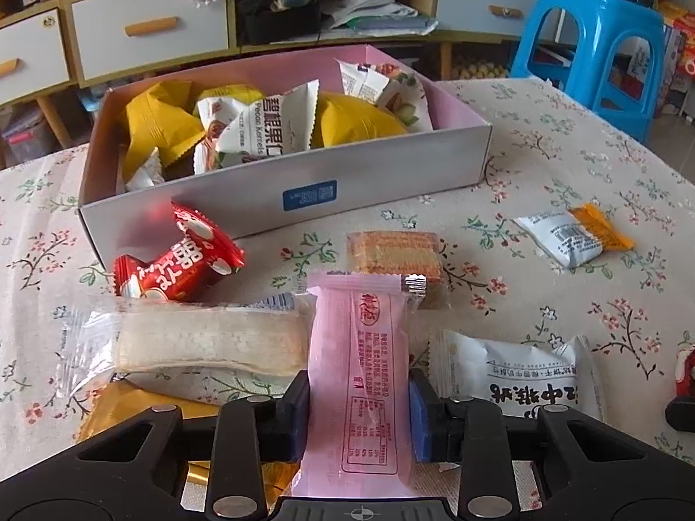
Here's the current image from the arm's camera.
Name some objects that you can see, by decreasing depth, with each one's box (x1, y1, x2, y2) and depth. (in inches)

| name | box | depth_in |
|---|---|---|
| white snack packet | [338, 61, 433, 133] | 10.9 |
| white snack packet | [193, 97, 249, 175] | 9.6 |
| white snack packet | [515, 211, 603, 269] | 9.6 |
| white snack packet | [125, 148, 165, 192] | 9.6 |
| white snack packet | [216, 80, 319, 167] | 9.4 |
| pink cardboard box | [79, 45, 492, 269] | 8.8 |
| brown wrapped cracker | [347, 231, 447, 309] | 8.1 |
| white snack packet | [430, 330, 604, 420] | 6.3 |
| gold snack packet | [76, 381, 298, 508] | 6.1 |

